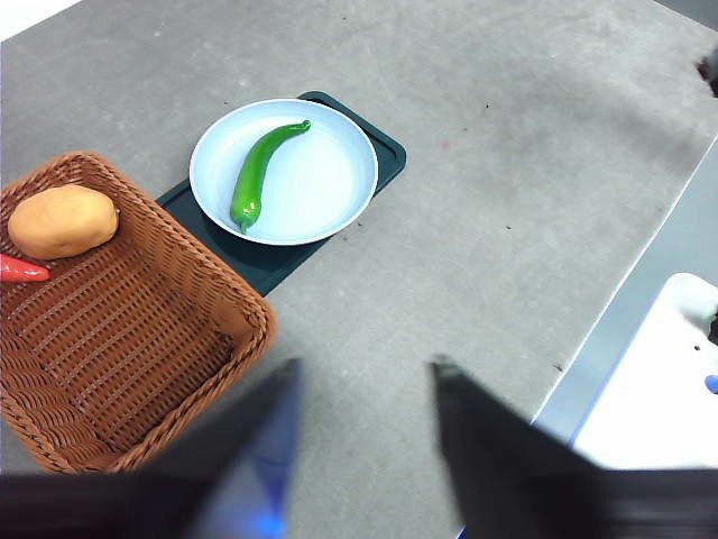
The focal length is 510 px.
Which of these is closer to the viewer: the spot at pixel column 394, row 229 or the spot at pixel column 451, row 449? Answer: The spot at pixel column 451, row 449
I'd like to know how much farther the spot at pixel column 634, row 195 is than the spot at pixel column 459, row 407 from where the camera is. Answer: 50.0cm
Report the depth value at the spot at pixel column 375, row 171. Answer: 57.2cm
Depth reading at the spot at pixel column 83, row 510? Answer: 5.2cm
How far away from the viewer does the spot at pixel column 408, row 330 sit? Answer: 50.0cm
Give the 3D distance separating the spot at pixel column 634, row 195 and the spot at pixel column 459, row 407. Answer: 59.2cm
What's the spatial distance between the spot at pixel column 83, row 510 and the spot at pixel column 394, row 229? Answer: 51.3cm
